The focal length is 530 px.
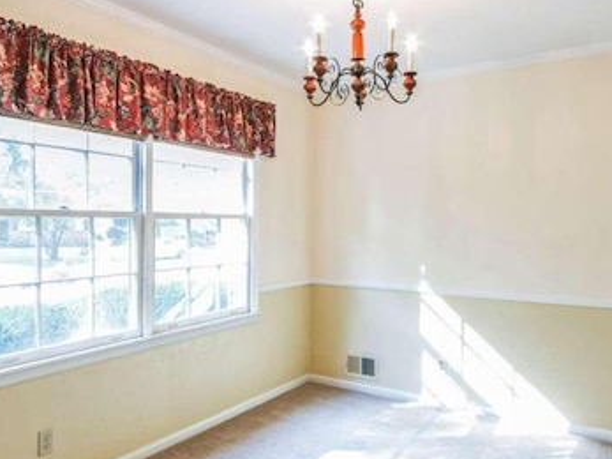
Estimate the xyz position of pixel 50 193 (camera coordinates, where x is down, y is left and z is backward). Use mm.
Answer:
(-188, 1320, -2829)

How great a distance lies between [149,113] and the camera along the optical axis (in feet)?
10.4

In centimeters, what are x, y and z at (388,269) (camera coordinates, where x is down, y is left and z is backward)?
(33, -70, -439)

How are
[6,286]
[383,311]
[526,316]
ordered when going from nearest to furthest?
[6,286], [526,316], [383,311]

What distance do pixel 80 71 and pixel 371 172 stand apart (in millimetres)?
2422

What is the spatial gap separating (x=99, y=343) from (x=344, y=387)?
2253 millimetres

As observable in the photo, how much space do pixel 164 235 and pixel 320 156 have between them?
1.77 meters

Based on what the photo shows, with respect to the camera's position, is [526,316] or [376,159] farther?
[376,159]

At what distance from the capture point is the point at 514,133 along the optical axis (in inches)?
150

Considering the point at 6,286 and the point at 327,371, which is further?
the point at 327,371

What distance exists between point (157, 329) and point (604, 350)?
9.67 feet

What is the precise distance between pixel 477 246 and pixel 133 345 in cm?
252

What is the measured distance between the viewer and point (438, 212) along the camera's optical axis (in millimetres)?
4144

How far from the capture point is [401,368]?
4313 mm

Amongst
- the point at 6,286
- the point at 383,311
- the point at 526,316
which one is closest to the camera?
the point at 6,286

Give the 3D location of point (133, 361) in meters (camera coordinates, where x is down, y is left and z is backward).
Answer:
(0.78, 1.02, -3.22)

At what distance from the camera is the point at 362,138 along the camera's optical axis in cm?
451

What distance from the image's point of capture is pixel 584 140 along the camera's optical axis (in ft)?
11.6

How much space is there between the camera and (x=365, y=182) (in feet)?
14.8

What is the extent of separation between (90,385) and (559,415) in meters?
3.06

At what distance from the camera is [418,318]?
167 inches

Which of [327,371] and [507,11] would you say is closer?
[507,11]

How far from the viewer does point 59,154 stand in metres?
2.87
